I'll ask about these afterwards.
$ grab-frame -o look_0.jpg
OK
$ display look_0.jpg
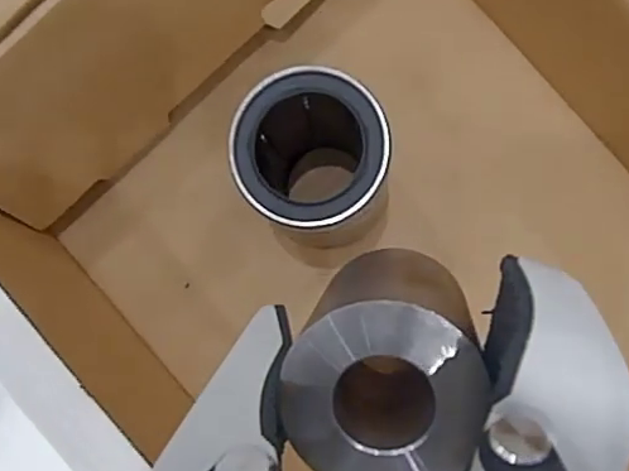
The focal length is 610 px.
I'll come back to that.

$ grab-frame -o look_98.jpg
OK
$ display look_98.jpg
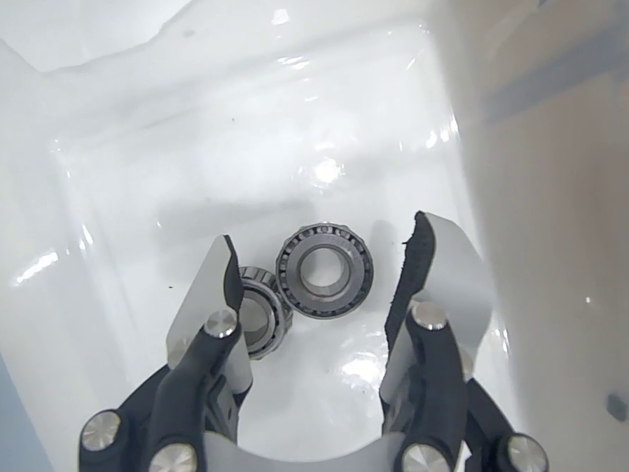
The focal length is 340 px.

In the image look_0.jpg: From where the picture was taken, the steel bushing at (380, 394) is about eleven centimetres away.
